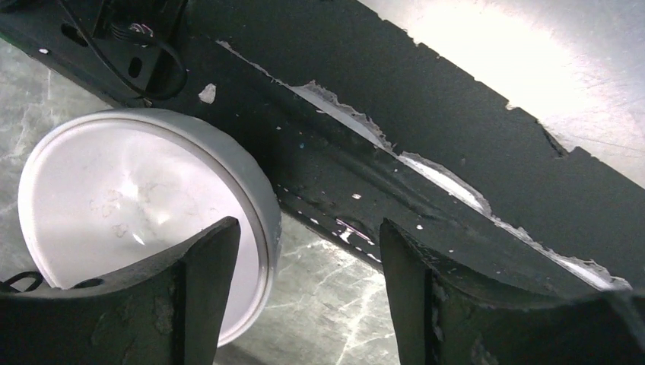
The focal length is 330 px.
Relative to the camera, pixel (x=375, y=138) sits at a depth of 0.177 m.
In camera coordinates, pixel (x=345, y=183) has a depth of 0.189 m.
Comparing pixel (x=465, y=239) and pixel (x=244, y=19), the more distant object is pixel (x=465, y=239).
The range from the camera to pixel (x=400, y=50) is 0.161 m.
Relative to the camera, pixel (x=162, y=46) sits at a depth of 0.169 m.
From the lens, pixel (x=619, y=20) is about 0.148 m away.
